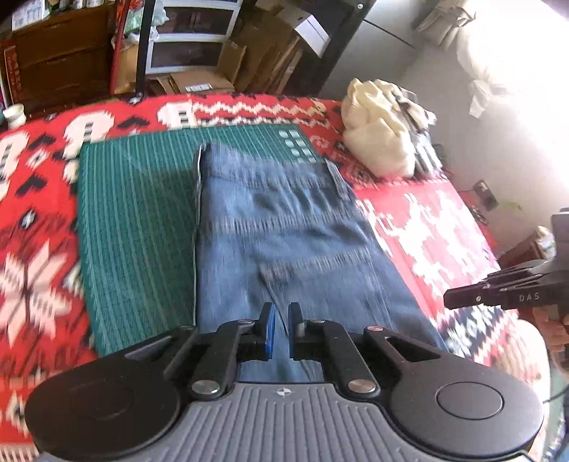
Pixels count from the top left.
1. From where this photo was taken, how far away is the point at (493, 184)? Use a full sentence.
The z-distance from the camera to the point at (493, 184) is 1098 mm.
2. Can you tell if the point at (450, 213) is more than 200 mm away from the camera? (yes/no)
Yes
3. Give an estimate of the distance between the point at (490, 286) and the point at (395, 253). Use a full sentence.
The straight-line distance between the point at (490, 286) and the point at (395, 253) is 132 mm.
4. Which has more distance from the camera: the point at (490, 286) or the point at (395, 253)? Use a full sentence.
Comparing the point at (395, 253) with the point at (490, 286), the object at greater depth is the point at (395, 253).
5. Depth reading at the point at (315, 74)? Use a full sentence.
The photo places the point at (315, 74) at a depth of 1233 mm.
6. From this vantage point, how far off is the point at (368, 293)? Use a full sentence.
The camera sees the point at (368, 293) at a depth of 247 mm.
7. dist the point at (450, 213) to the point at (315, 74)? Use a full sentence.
The direct distance between the point at (450, 213) and the point at (315, 74) works out to 1212 mm.
